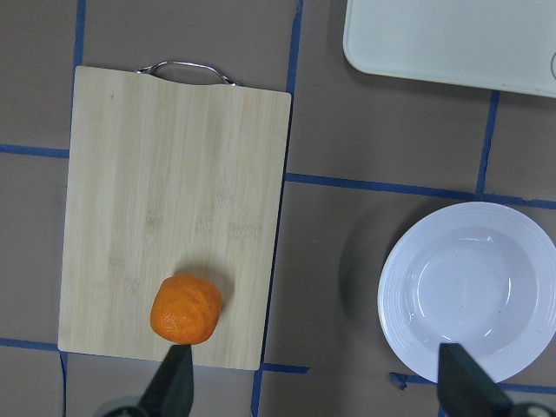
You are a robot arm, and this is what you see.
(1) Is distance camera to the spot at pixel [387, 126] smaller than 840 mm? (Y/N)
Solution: Y.
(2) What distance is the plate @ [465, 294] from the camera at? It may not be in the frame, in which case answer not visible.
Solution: Approx. 500 mm.
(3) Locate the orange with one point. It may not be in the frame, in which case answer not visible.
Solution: [186, 309]
